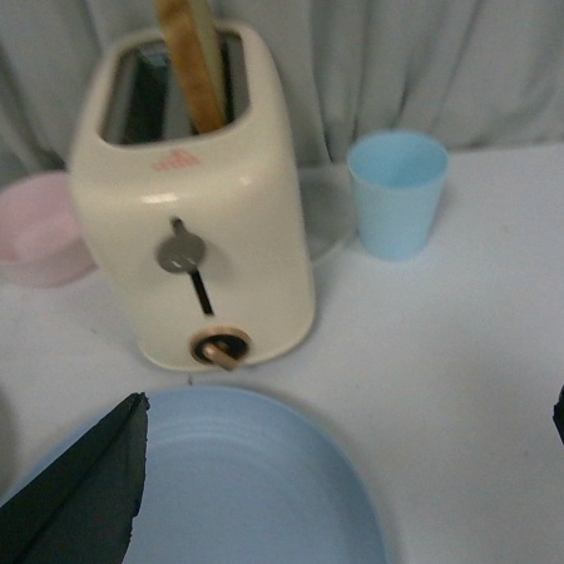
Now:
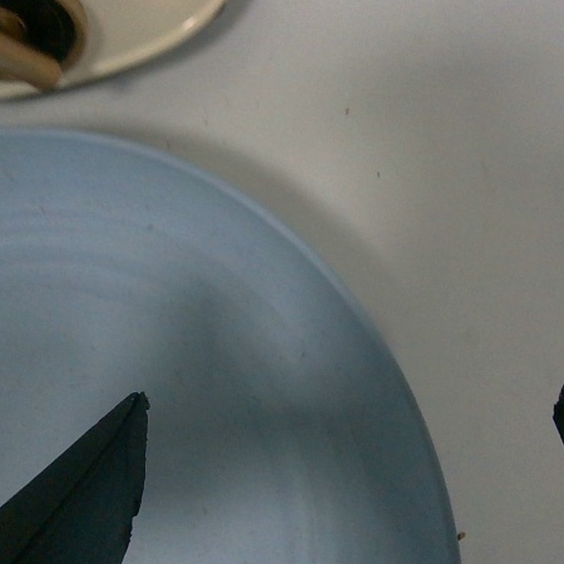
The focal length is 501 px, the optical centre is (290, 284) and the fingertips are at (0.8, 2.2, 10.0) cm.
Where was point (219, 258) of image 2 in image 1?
[293, 449]
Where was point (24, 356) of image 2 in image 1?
[197, 491]
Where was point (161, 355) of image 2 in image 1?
[262, 494]
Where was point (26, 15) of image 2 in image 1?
[229, 344]
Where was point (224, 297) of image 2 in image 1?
[295, 469]
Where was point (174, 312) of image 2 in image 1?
[270, 474]
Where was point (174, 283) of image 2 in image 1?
[270, 460]
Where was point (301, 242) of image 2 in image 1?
[331, 443]
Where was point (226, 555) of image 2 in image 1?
out of view
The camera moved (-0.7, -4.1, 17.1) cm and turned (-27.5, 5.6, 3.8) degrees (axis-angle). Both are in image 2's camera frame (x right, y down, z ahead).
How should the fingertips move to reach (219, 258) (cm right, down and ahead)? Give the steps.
In image 1: (293, 449)
Lens distortion: too large to triangulate
Estimated depth ≈ 13.4 cm
Right of the camera = (x - centre x) × depth / focal length = (219 - 290) × 13.4 / 501 = -1.9 cm
Down from the camera = (y - centre y) × depth / focal length = (258 - 284) × 13.4 / 501 = -0.7 cm
Offset = (right, down, depth) - fingertips = (-1.9, -0.7, 13.4) - (0.8, 2.2, 10.0) = (-2.7, -2.9, 3.4) cm
Would closing now pinch that exact spot? no
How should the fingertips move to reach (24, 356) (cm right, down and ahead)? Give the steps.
In image 1: (197, 491)
Lens distortion: small
With the camera's turn undone = (197, 491) rotated by (27.5, -5.6, -3.8) degrees = (159, 248)
Parallax in x = 159 - 24 = 135 px
Pixels from centre = 159 - 290 = -131 px
Depth = (focal length × move right - pixels from centre × move ahead) / parallax = (501 × (-0.7) - (-131) × 17.1) / 135 = (-350.7 - (-2240.1)) / 135 = 1889.4 / 135 = 14.0 cm
Right of the camera = (x - centre x) × depth / focal length = (24 - 290) × 14.0 / 501 = -7.4 cm
Down from the camera = (y - centre y) × depth / focal length = (356 - 284) × 14.0 / 501 = 2.0 cm
Offset = (right, down, depth) - fingertips = (-7.4, 2.0, 14.0) - (0.8, 2.2, 10.0) = (-8.2, -0.2, 4.0) cm
Would closing now pinch that exact spot? no
